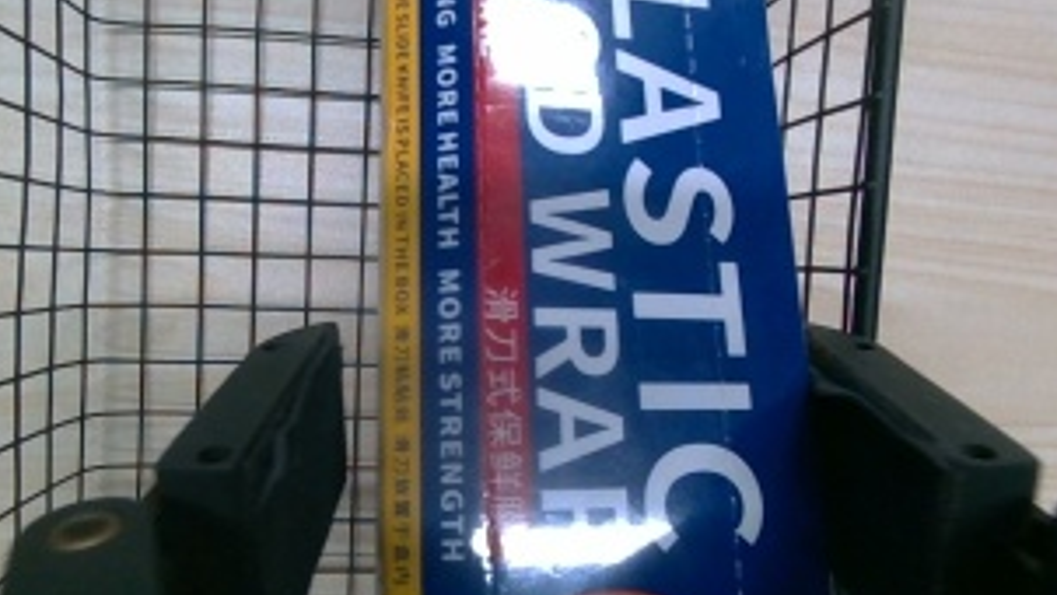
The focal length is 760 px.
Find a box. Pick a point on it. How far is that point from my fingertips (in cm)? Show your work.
Where the fingertips would meet: at (551, 379), depth ≈ 11.4 cm
Box: at (603, 568), depth ≈ 6.9 cm
Ahead = object depth - fingertip depth = 6.9 - 11.4 = -4.5 cm
Right of the fingertips ≈ 0.1 cm
Down from the fingertips ≈ 1.4 cm
Distance = √(ahead² + right² + down²) = √((-4.5)² + 0.1² + 1.4²) = 4.7 cm
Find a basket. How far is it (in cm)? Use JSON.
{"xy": [113, 127], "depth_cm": 17.8}
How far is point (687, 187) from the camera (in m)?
0.080
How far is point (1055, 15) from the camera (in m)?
0.193
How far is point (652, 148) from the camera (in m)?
0.080
